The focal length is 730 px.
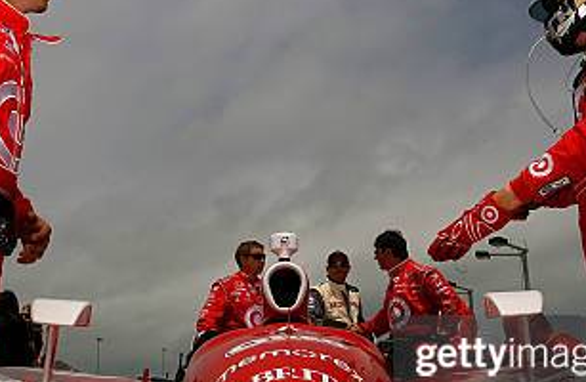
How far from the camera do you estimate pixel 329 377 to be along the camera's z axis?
7.72 ft

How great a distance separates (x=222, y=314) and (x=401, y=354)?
2.73m

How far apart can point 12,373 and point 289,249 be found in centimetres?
286

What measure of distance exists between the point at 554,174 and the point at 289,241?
126 inches

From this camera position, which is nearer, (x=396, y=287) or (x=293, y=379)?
(x=293, y=379)

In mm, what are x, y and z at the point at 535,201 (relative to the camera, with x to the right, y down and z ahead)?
(999, 47, 3041)

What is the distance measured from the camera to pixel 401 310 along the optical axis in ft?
22.5

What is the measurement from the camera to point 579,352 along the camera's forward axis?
3393 mm

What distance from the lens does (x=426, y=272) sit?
22.6 ft

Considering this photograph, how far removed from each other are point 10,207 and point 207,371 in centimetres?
89

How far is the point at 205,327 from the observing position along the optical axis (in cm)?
716

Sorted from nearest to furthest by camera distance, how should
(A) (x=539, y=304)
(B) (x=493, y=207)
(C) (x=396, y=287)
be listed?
(A) (x=539, y=304) < (B) (x=493, y=207) < (C) (x=396, y=287)

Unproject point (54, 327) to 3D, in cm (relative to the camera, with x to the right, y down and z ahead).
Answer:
(-80, 46, 244)

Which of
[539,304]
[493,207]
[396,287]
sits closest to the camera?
[539,304]

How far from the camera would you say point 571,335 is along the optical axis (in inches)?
144

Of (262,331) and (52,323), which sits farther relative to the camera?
(262,331)

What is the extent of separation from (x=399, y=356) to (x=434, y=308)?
2.21 meters

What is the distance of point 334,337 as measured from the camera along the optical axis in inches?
108

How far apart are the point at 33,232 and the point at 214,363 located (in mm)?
974

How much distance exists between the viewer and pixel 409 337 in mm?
6285

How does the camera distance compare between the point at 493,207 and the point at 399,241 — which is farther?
the point at 399,241

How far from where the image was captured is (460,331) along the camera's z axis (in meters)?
6.51

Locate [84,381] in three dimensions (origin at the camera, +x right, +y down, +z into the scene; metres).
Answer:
(-0.96, 0.88, 3.34)
